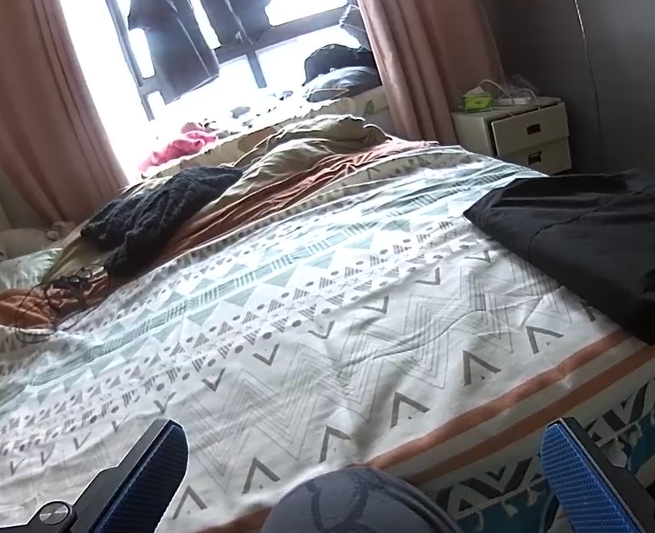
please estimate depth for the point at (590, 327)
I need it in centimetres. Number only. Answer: 39
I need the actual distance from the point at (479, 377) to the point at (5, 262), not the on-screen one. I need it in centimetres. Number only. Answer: 166
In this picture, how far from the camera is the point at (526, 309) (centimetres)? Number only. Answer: 45
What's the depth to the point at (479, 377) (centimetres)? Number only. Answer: 39
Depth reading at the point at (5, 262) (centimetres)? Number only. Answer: 129
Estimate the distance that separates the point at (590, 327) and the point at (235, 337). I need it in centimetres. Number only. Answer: 49
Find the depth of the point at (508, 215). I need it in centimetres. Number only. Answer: 56
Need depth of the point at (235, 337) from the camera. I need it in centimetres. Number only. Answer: 64
